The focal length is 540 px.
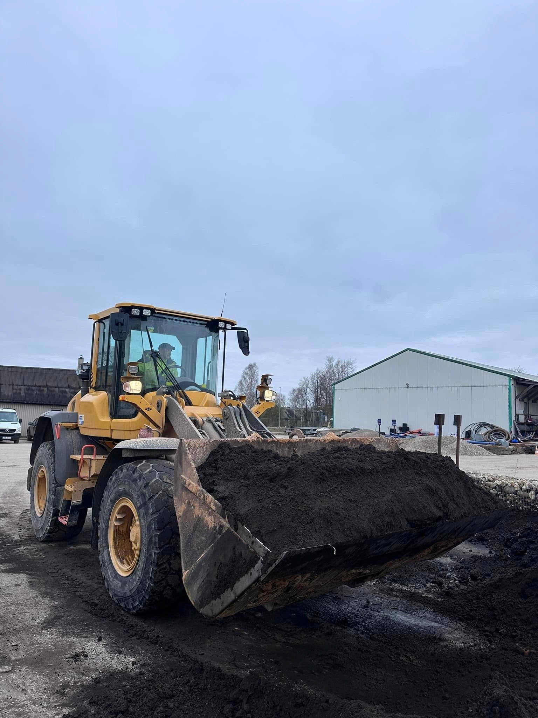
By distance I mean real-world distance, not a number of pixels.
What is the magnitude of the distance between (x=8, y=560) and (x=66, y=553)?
0.61 m

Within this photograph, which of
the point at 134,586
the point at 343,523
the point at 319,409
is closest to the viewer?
the point at 343,523

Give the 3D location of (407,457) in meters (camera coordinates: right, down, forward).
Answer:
(1.15, 0.82, 4.45)

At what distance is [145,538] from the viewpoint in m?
4.07

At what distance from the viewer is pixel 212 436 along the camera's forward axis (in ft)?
16.8

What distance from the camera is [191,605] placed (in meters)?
4.50

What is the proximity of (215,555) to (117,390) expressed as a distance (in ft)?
9.71

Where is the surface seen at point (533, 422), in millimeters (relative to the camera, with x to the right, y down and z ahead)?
(16524, 3948, 33469)

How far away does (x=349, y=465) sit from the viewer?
397 centimetres

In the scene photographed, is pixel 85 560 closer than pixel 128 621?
No

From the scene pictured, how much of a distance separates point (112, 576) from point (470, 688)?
2801 mm

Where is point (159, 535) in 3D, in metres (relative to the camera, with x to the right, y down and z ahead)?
(-0.81, 1.30, 3.96)

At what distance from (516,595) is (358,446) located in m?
1.96

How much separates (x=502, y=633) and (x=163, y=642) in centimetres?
260

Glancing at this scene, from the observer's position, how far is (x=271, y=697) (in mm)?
3082

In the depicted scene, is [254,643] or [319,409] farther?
[319,409]

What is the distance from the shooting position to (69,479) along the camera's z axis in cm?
619

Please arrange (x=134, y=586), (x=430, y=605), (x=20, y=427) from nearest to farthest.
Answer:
1. (x=134, y=586)
2. (x=430, y=605)
3. (x=20, y=427)

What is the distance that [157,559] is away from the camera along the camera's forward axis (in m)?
3.93

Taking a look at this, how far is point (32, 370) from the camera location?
123ft

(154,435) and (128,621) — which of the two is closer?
(128,621)

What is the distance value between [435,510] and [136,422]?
9.92ft

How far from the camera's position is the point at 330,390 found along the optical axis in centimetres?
7256
